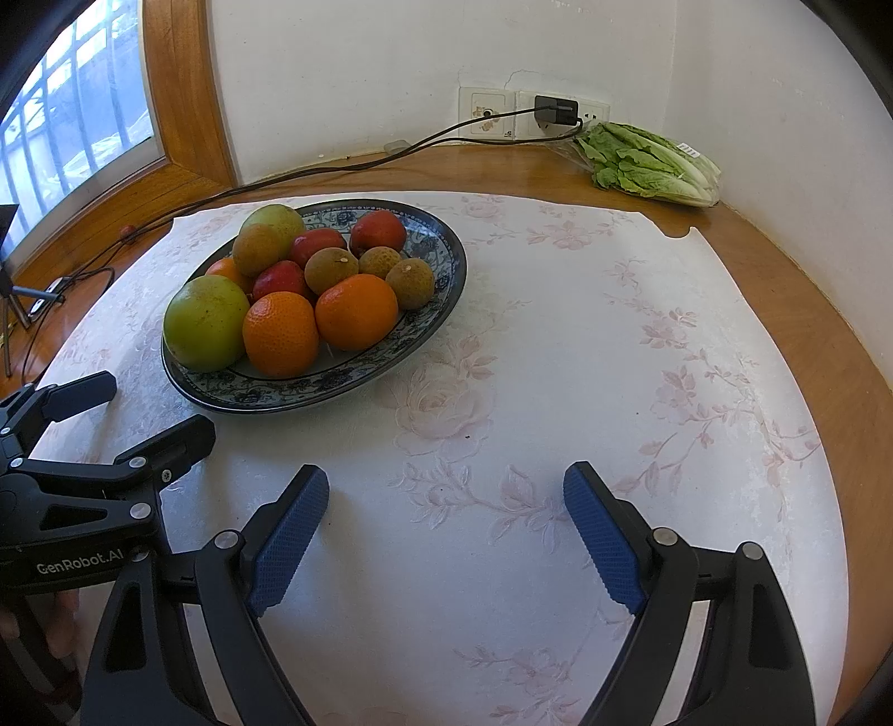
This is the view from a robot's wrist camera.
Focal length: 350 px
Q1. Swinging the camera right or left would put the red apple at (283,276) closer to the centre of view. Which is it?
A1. left

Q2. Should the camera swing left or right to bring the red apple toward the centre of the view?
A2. left

